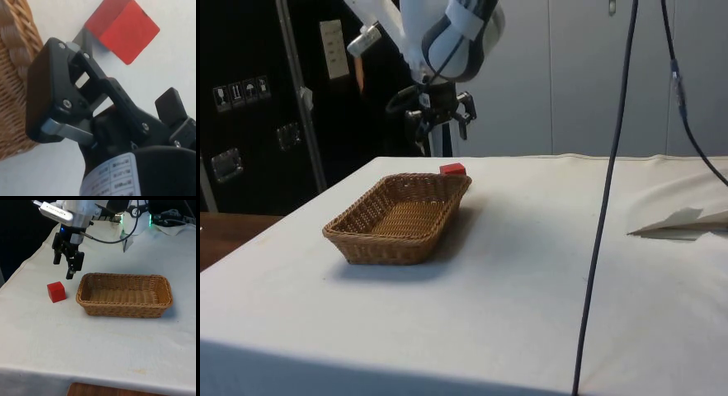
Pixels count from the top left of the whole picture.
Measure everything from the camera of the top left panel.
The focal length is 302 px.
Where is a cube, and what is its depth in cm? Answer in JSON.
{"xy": [122, 27], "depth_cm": 30.0}
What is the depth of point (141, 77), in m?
0.39
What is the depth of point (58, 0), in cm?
31.1
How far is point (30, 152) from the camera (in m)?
0.39
